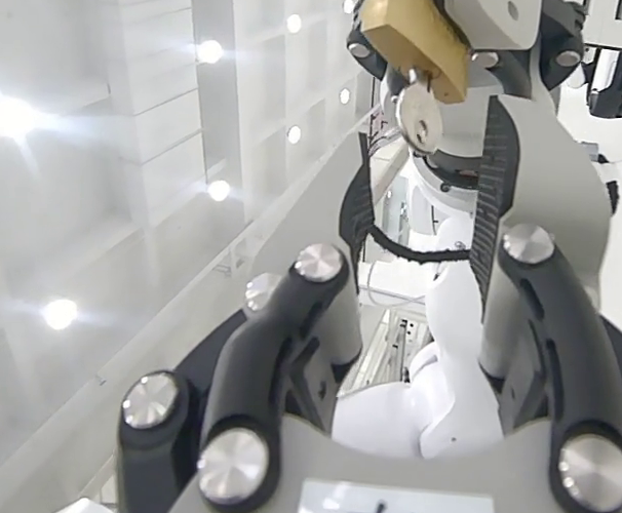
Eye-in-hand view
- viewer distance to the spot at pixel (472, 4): 0.112 meters
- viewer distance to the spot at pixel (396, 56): 0.118 meters
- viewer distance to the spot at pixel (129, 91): 3.381 meters
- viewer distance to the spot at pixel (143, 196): 3.742 meters
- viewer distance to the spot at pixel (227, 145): 4.352 meters
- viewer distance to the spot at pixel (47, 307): 3.408 meters
